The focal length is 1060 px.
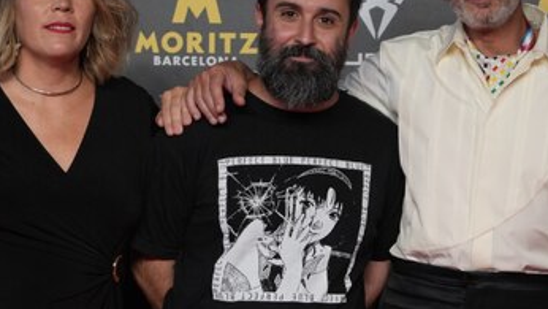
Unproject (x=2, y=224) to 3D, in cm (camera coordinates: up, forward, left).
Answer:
(-13, 192, 49)

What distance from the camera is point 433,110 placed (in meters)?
2.13

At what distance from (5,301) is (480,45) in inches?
41.3

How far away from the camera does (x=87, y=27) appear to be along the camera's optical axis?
6.93 feet

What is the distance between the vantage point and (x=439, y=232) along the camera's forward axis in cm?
204

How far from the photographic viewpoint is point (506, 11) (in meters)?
2.07

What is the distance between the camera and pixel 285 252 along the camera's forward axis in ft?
6.53

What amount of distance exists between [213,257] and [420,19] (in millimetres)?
1180

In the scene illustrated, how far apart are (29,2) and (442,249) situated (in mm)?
925

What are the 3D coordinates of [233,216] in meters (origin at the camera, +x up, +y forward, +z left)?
(-0.12, 2.01, 0.08)

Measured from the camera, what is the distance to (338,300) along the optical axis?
1996mm

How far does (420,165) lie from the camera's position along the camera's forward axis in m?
2.11

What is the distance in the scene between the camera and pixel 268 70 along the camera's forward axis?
2.03 m

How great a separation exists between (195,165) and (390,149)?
395mm

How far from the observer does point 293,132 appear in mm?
2049

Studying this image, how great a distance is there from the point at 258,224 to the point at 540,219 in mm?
542

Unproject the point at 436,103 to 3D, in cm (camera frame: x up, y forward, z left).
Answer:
(10, 213, -33)

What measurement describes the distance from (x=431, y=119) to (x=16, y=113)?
2.63 ft
